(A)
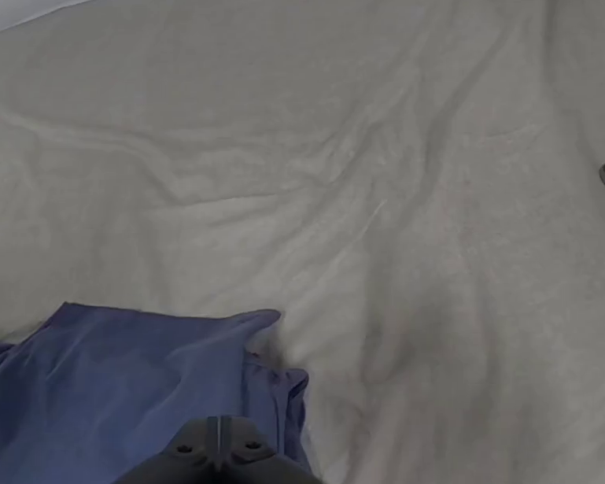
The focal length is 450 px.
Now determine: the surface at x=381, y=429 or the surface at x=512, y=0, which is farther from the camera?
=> surface at x=512, y=0
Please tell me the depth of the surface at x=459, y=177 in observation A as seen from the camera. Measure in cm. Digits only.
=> 35.3
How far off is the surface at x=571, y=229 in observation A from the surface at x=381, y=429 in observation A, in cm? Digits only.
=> 20.9
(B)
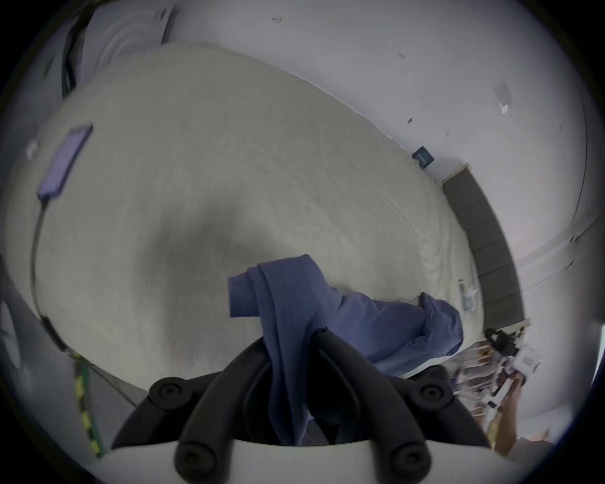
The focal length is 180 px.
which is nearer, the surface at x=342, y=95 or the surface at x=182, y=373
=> surface at x=182, y=373
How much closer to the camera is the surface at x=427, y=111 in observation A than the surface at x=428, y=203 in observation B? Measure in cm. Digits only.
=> 27.9
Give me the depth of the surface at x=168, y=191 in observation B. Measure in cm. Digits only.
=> 20.4
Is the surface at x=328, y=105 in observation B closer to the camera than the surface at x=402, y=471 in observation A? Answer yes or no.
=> no
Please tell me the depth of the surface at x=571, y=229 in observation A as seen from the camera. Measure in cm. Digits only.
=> 30.9
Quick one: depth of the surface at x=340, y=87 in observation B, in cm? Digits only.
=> 74.6
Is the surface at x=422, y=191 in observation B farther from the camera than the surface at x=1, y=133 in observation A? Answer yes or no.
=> yes
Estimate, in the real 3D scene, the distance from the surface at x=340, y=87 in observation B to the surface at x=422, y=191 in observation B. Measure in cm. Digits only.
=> 72.3
